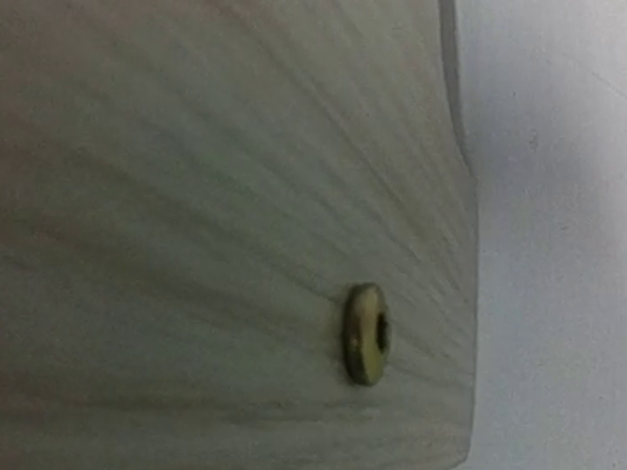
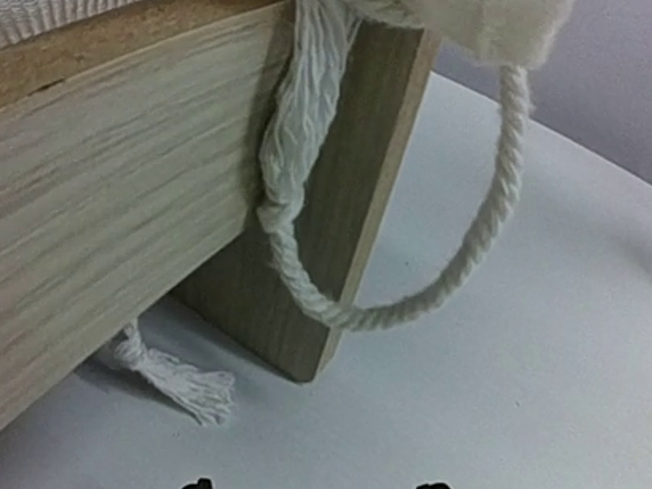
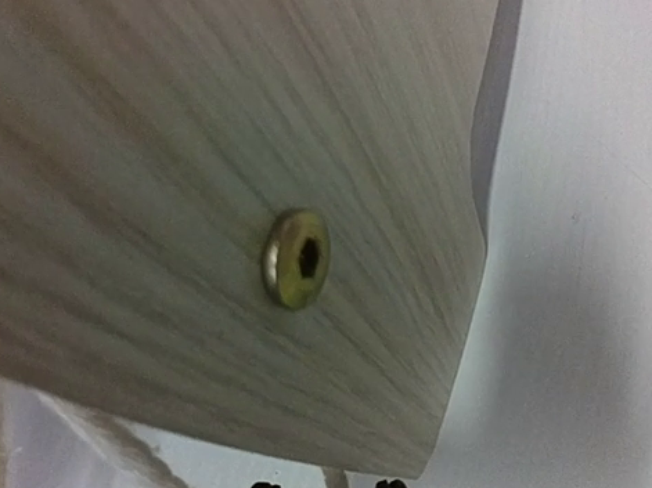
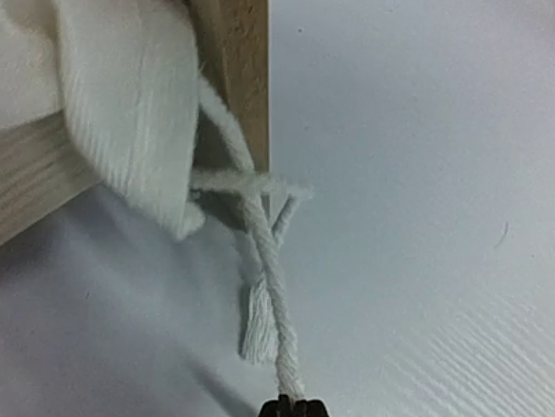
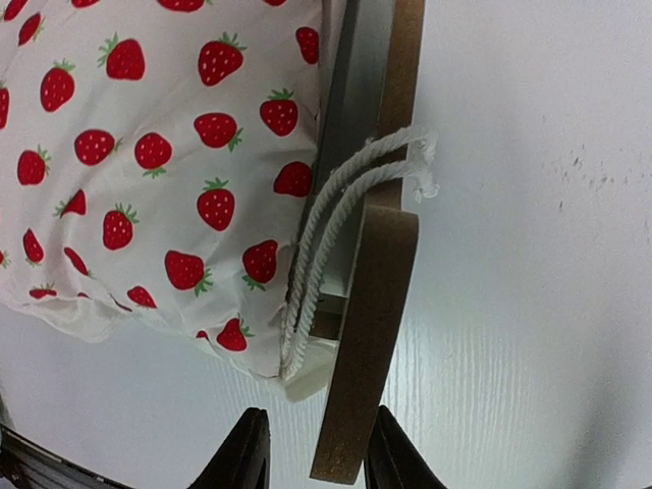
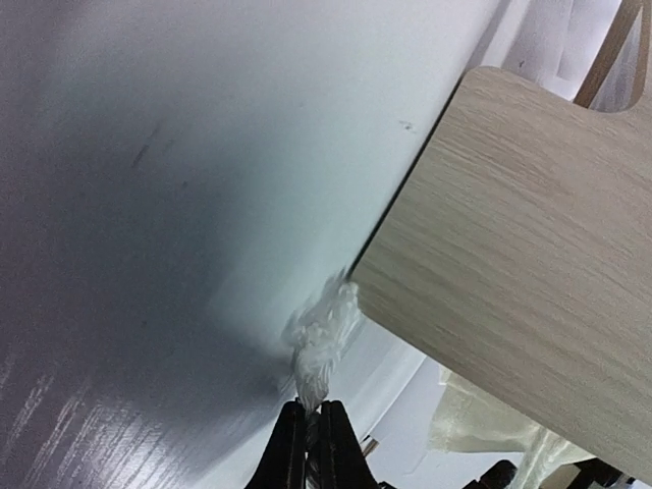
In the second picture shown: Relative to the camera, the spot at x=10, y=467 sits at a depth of five inches.
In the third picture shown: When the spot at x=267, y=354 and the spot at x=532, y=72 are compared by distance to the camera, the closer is the spot at x=267, y=354.
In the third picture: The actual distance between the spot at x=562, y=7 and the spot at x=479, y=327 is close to seven inches.
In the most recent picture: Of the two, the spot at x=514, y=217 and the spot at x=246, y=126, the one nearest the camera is the spot at x=246, y=126.
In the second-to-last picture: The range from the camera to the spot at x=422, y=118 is eight inches.
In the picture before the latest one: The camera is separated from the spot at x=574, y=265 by eight inches.
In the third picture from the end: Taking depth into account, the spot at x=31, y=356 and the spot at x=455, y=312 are seven inches apart.
